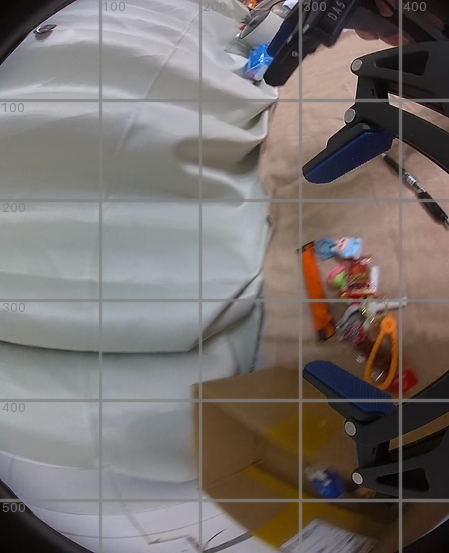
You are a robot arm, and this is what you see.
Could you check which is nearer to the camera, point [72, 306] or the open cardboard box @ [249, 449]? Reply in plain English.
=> The nearer one is point [72, 306].
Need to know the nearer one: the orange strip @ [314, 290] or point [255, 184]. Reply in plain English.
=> Pretty sure it's the orange strip @ [314, 290].
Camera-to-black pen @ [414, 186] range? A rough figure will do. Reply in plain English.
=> It's about 18 cm away.
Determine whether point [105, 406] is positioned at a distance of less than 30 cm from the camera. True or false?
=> True.
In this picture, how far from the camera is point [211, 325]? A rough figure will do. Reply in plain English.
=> Roughly 32 cm.
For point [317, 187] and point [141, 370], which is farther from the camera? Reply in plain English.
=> Point [317, 187] sits farther back.
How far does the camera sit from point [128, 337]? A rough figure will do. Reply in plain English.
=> 23 cm.
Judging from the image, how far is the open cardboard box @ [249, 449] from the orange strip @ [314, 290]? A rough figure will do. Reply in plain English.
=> roughly 32 cm
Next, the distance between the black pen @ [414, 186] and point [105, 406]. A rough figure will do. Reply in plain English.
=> The distance is about 46 cm.
